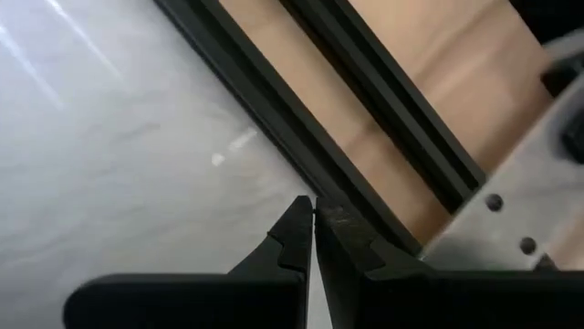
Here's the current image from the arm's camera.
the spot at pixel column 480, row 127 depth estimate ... 7.1 inches
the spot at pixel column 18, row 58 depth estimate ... 5.6 inches
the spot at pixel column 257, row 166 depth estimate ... 6.2 inches
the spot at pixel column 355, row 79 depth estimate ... 6.5 inches
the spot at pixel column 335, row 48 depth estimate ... 6.3 inches
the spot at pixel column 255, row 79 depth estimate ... 5.9 inches
